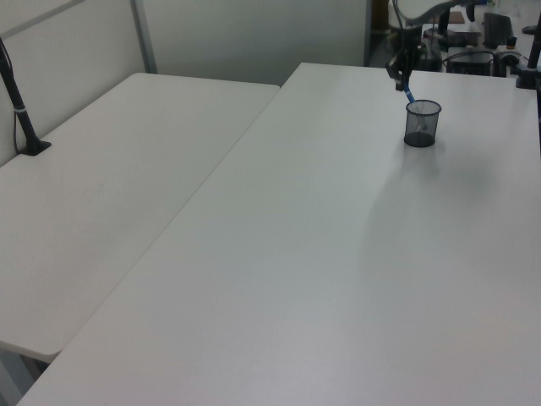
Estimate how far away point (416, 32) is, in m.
1.236
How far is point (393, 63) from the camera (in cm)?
128.1
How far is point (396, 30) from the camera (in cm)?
124.9
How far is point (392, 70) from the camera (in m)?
1.285
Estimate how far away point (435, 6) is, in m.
1.046
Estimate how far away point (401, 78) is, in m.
1.327
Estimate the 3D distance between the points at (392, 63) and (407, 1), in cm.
22.6
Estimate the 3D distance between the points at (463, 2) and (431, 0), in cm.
6.4
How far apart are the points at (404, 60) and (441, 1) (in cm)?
26.6
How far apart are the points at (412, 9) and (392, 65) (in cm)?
21.5
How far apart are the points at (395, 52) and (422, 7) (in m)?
0.223
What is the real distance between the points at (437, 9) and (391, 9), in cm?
18.7
